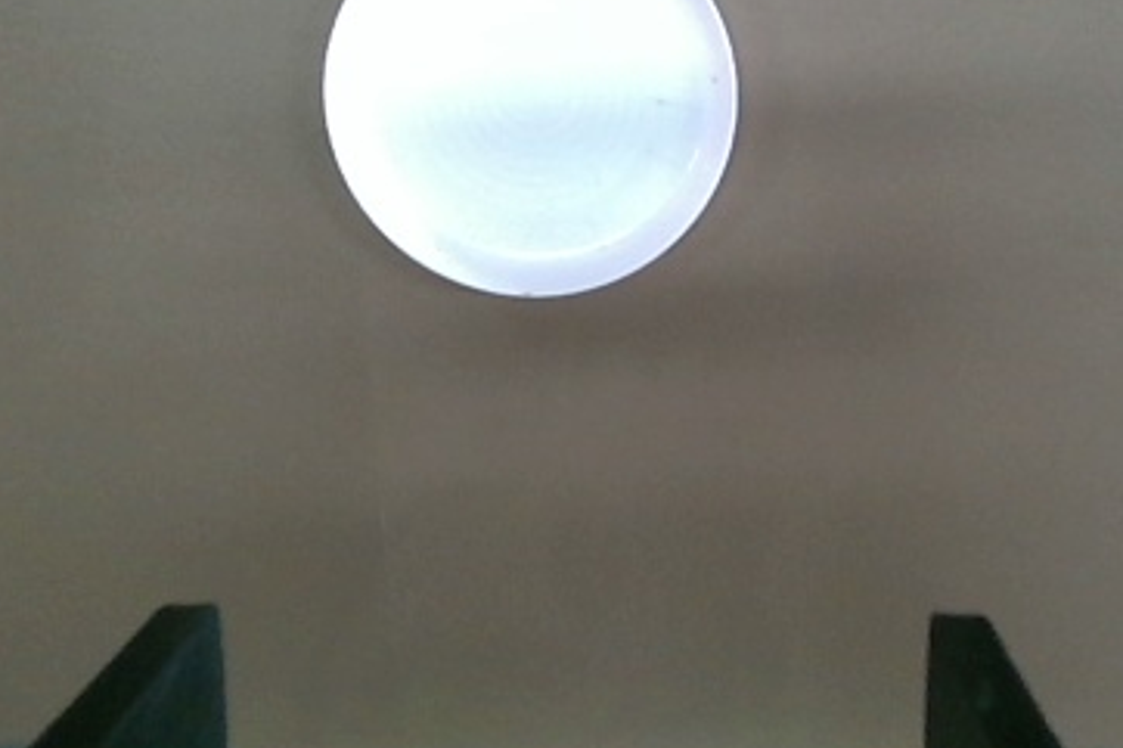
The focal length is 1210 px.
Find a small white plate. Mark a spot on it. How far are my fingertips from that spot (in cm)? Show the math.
Where the fingertips would meet: pixel (586, 642), depth ≈ 16.4 cm
Small white plate: pixel (528, 91), depth ≈ 55.4 cm
Forward = object depth − fingertip depth = 55.4 − 16.4 = 39.0 cm
Right of the fingertips ≈ -5.2 cm
Down from the fingertips ≈ -11.2 cm
Distance = √(forward² + right² + down²) = √(39.0² + (-5.2)² + (-11.2)²) = 40.9 cm
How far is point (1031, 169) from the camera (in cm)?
57.6
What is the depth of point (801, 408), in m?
0.604
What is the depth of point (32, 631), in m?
0.627
